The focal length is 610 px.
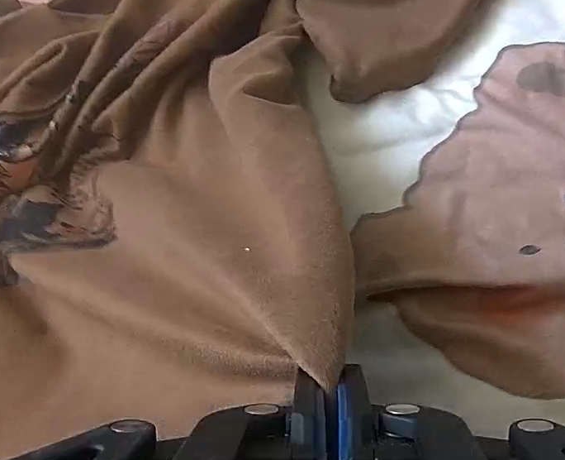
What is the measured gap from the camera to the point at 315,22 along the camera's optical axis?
0.357m

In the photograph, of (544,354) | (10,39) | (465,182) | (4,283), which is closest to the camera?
(544,354)

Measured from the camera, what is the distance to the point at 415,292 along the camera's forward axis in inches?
12.14

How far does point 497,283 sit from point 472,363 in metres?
0.042

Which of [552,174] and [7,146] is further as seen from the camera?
[7,146]

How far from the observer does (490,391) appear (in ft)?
0.934

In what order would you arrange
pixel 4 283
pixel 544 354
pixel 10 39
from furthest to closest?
1. pixel 10 39
2. pixel 4 283
3. pixel 544 354

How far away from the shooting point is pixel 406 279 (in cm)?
30.3

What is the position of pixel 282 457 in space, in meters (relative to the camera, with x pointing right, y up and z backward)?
(0.000, -0.035, -0.090)

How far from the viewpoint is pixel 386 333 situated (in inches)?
12.16

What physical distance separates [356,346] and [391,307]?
27mm

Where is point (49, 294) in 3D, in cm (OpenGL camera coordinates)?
(-14.1, -3.8, -35.1)

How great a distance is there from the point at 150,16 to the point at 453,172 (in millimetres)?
227

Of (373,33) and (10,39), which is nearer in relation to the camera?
(373,33)

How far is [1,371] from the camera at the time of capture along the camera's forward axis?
0.331 m

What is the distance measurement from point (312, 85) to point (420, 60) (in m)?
0.067

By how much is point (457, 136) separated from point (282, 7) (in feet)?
0.443

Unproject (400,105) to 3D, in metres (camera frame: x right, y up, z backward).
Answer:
(0.068, 0.072, -0.349)

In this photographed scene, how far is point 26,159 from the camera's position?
15.37 inches

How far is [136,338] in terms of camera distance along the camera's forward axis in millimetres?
305

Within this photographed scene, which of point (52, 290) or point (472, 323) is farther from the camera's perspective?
point (52, 290)

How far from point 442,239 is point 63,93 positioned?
268 mm

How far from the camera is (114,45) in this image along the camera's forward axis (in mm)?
391
